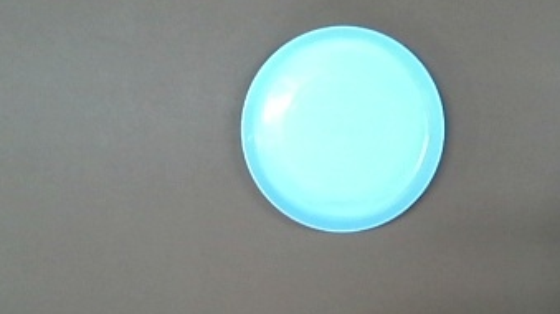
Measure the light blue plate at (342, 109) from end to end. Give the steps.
Physical span ≈ 18.6 cm
Endpoints: (342, 27), (342, 232)
Apparent span = 232 - 27 = 205 px
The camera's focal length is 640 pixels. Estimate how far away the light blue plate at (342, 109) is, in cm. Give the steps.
Depth = focal length * physical span / apparent span = 640 * 18.6 / 205 = 58.1 cm
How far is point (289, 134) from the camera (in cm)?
59.7
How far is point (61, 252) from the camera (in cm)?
62.7
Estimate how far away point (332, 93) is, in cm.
58.9
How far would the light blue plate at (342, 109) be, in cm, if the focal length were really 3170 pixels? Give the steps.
Depth = focal length * physical span / apparent span = 3170 * 18.6 / 205 = 287.6 cm
